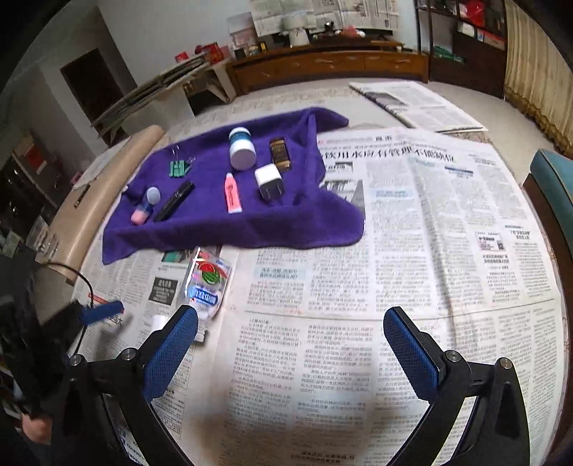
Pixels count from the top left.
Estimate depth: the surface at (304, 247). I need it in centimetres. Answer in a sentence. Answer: The surface at (304, 247) lies at roughly 20.3 centimetres from the camera.
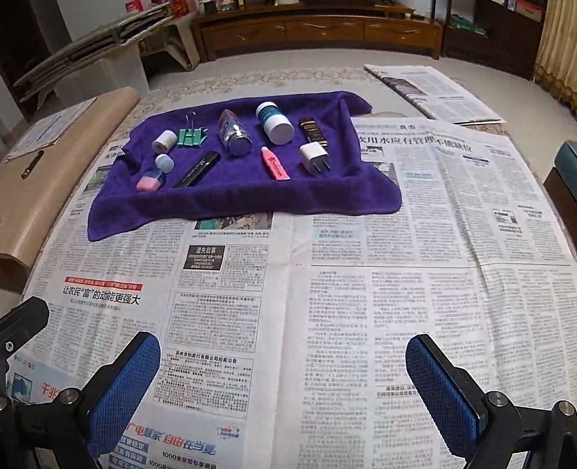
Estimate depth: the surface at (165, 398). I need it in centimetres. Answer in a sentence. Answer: The surface at (165, 398) lies at roughly 20.5 centimetres from the camera.
